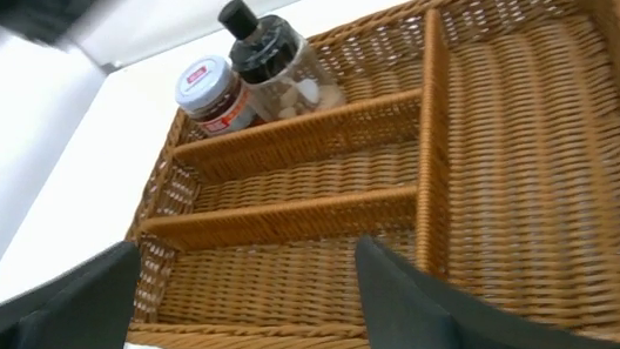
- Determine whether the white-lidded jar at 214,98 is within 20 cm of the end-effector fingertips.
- No.
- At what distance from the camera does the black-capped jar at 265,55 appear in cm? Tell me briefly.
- 36.8 cm from the camera.
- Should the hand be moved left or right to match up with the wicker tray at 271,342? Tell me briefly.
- Easy: right.
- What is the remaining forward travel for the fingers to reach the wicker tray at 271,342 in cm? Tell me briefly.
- That'd be 2.8 cm.
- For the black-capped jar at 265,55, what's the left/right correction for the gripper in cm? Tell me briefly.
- From here, 1.0 cm right.
